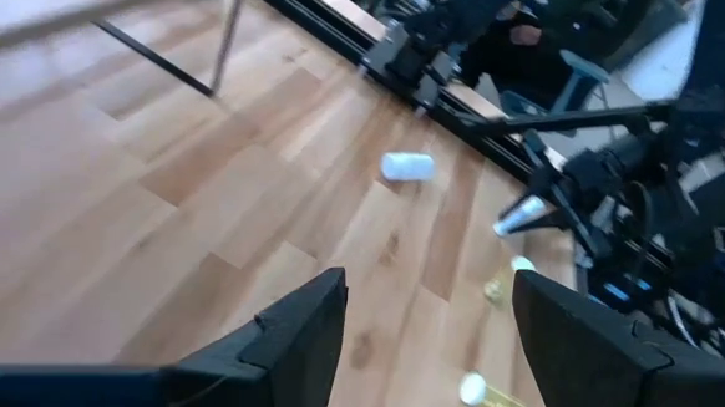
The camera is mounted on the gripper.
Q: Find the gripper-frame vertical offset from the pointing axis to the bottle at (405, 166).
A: 5.3 centimetres down
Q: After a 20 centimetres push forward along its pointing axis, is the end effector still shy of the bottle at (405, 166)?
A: yep
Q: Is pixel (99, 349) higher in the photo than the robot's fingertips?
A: nope
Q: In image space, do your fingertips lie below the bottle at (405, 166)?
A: yep
